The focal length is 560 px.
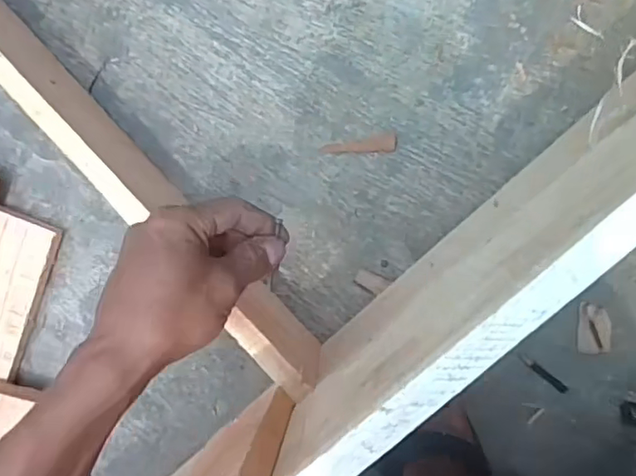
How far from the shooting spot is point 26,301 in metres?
0.538

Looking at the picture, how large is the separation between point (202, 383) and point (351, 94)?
0.318 meters

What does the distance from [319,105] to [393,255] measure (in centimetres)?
16.1

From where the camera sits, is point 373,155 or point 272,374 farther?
point 373,155

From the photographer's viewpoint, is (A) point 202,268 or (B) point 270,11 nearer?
(A) point 202,268

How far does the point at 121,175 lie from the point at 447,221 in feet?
0.986

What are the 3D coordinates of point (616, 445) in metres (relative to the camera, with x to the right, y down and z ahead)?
(0.297, 0.207, 0.560)

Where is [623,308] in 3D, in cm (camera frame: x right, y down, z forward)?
(29.3, 6.7, 53.9)

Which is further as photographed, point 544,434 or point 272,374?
point 544,434

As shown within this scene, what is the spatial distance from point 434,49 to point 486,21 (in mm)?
53

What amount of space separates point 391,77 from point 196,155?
0.201 meters

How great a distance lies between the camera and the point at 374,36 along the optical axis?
528 mm

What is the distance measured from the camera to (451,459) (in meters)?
0.517

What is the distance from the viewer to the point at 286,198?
546 millimetres

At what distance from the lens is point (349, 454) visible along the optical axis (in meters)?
0.290

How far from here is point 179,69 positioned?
1.763 feet

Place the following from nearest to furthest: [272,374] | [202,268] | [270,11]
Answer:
[202,268], [272,374], [270,11]

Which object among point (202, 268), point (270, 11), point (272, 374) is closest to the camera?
point (202, 268)

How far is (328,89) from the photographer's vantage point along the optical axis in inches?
21.06

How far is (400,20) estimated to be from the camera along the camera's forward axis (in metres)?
0.526

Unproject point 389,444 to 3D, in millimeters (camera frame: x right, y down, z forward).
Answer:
(37, 105, 287)

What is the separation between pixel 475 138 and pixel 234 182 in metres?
0.235

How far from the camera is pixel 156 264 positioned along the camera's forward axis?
0.997 feet
